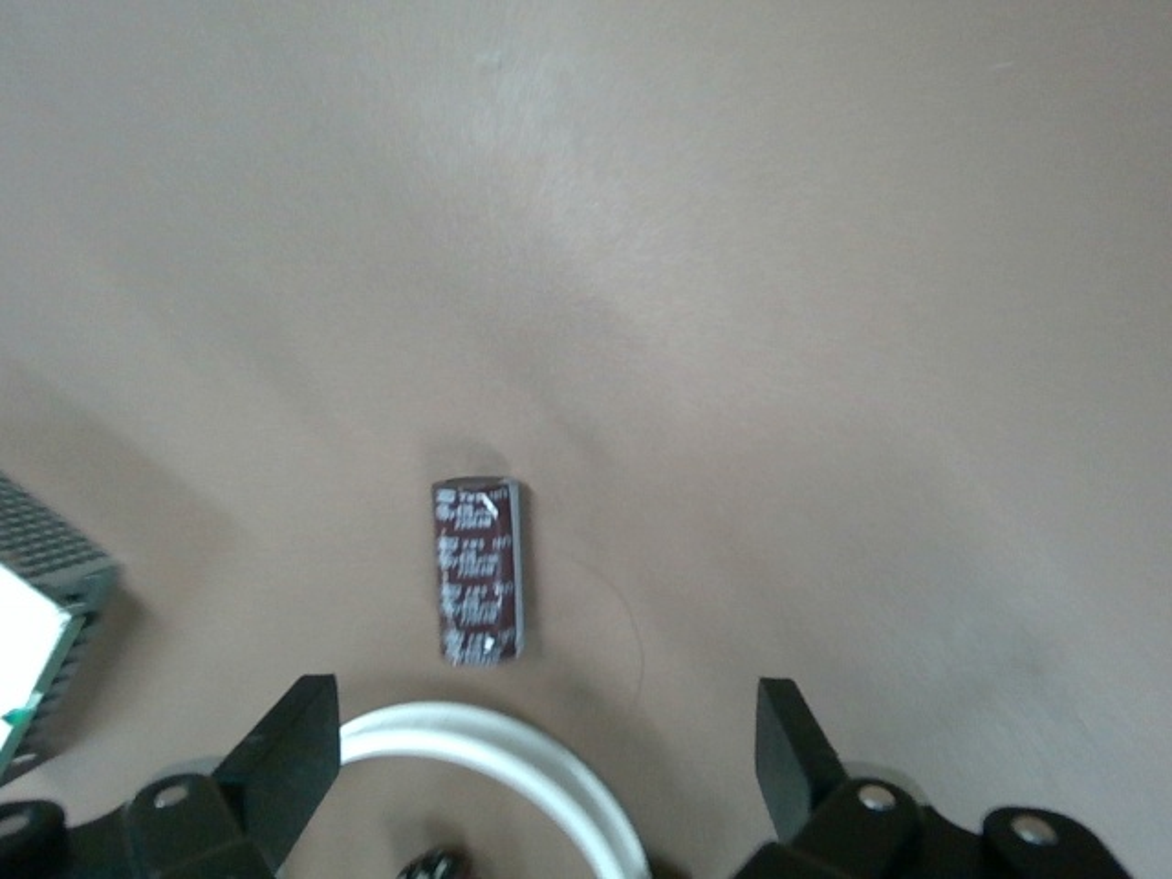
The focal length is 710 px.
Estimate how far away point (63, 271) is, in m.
0.279
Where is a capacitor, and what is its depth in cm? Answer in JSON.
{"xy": [477, 572], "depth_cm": 23.9}
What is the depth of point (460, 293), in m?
0.256
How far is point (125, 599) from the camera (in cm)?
29.2
